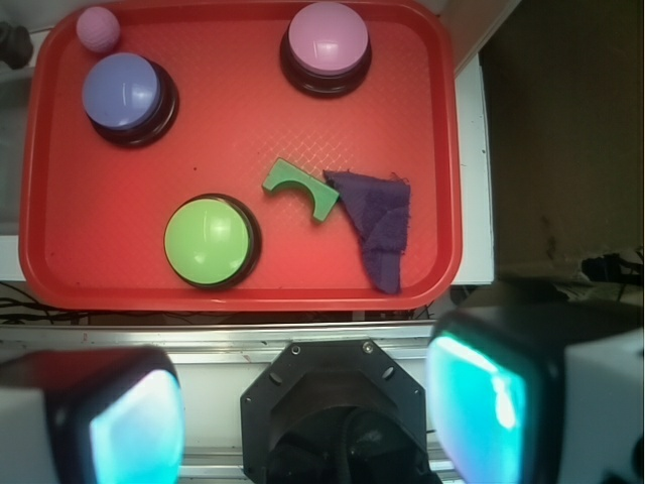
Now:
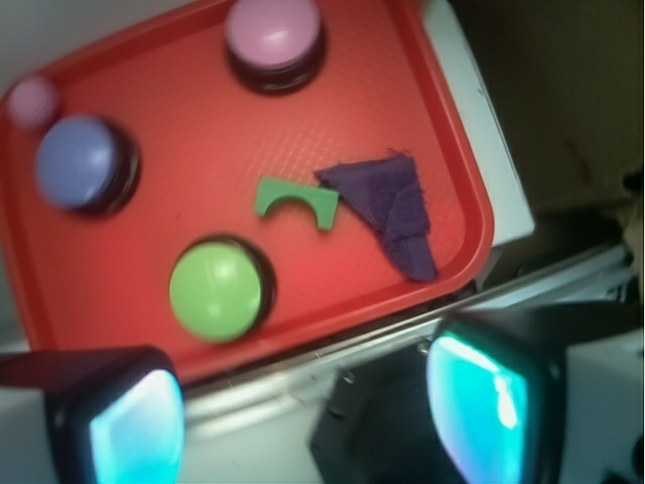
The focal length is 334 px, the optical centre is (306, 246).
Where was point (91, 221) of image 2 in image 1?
[114, 148]
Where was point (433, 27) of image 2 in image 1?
[460, 85]
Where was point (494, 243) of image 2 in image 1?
[454, 282]
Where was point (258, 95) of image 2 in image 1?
[297, 91]
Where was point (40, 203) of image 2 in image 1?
[74, 117]
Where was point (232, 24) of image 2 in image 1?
[294, 24]
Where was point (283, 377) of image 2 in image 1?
[237, 334]
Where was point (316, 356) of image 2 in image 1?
[271, 327]
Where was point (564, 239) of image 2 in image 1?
[516, 297]
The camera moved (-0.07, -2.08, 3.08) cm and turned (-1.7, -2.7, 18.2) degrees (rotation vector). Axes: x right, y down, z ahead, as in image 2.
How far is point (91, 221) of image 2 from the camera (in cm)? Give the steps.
In image 1: (114, 148)
Lens distortion: too large to triangulate
Depth ≈ 28.5 cm
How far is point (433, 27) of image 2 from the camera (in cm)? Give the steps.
In image 1: (460, 85)
Lens distortion: too large to triangulate
Depth ≈ 27.2 cm
